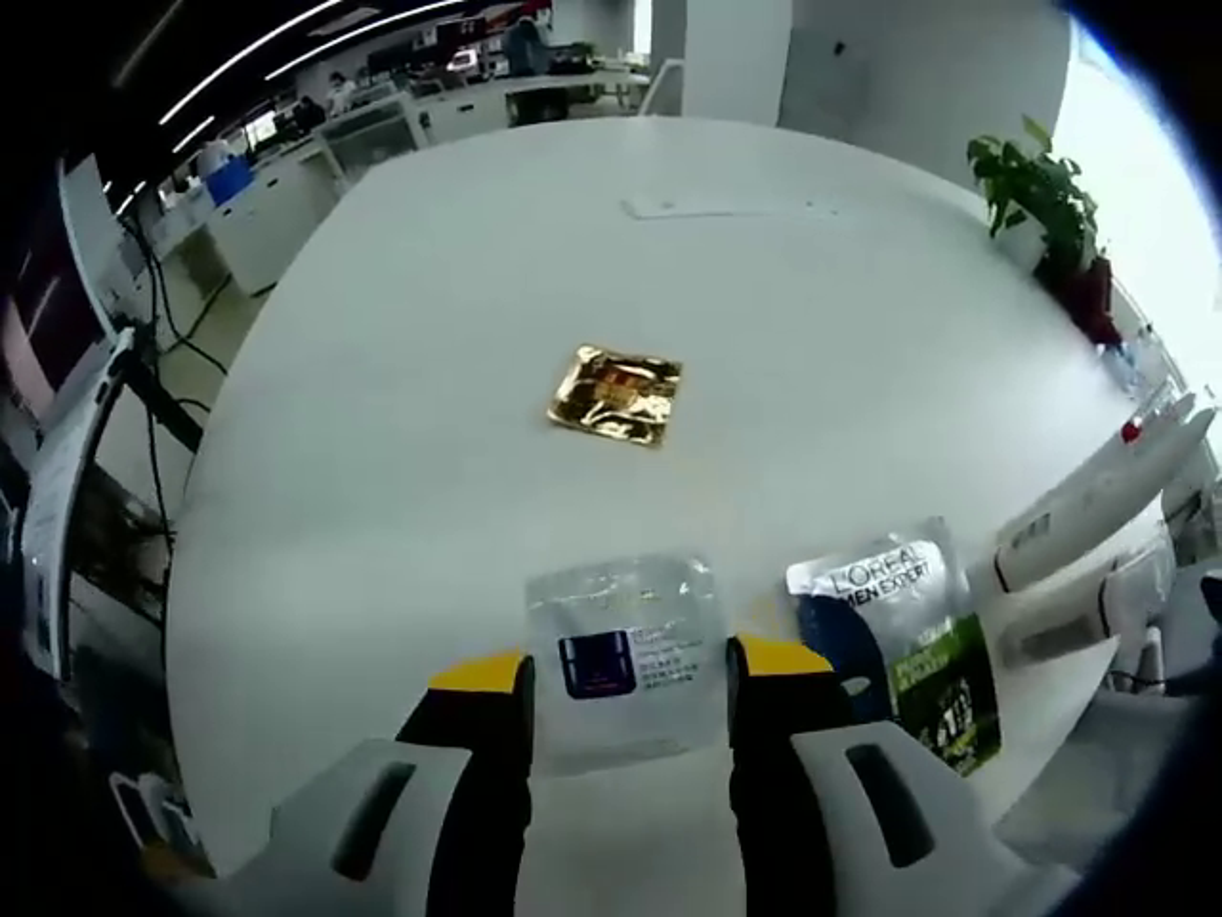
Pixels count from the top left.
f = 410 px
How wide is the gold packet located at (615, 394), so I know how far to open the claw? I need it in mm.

65 millimeters

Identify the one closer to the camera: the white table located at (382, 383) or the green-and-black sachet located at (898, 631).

The green-and-black sachet sits closer.

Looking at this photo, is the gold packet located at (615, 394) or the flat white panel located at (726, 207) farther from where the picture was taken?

the flat white panel

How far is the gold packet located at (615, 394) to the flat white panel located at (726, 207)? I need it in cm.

Roughly 30 centimeters in a straight line.

